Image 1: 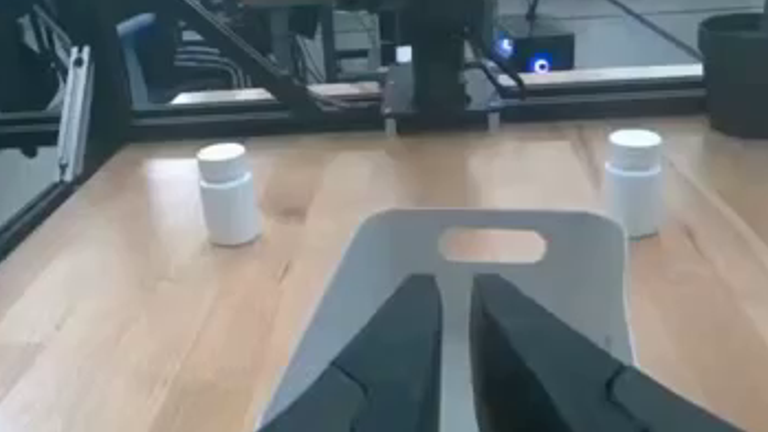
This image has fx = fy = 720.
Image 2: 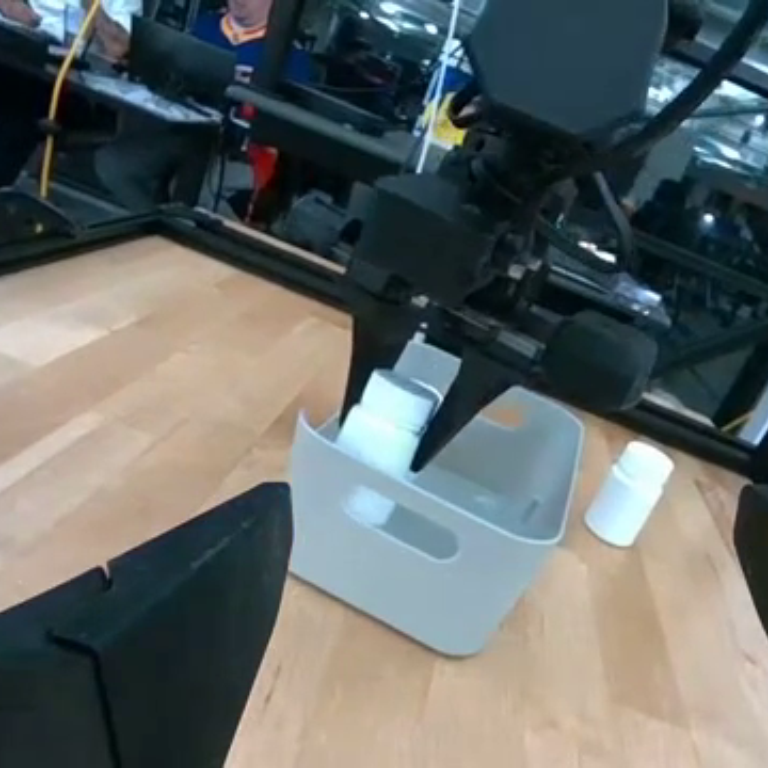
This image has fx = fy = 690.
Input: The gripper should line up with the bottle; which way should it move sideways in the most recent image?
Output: Right.
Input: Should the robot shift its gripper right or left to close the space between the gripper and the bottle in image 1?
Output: Left.
